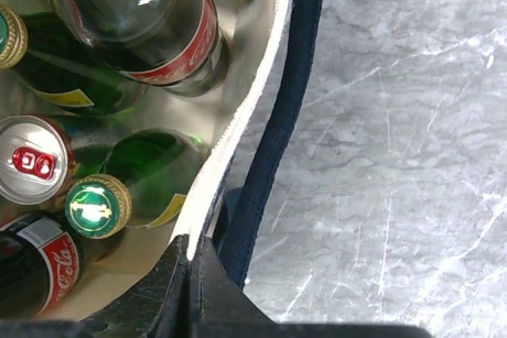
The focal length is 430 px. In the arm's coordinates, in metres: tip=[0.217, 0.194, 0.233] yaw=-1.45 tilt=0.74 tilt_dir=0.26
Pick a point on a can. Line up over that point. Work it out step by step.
Can: pixel (27, 160)
Spot straight below the gripper: (238, 179)
Gap right in the picture ~ -0.111 m
Gap up in the picture ~ 0.024 m
Picture right, in the arm's axes = (cos(yaw), sin(yaw)) = (cos(-1.45), sin(-1.45)) = (0.121, -0.993)
Picture up, in the arm's axes = (-sin(yaw), cos(yaw)) = (0.993, 0.121)
Move = gap right * picture right + gap up * picture up = -0.111 * (0.121, -0.993) + 0.024 * (0.993, 0.121) = (0.010, 0.113) m
New position = tip + move = (0.217, 0.194) + (0.010, 0.113) = (0.227, 0.307) m
Length of the move = sqrt(0.010**2 + 0.113**2) = 0.113 m
Already lined up (within 0.02 m)? 0.113 >= 0.02, so no
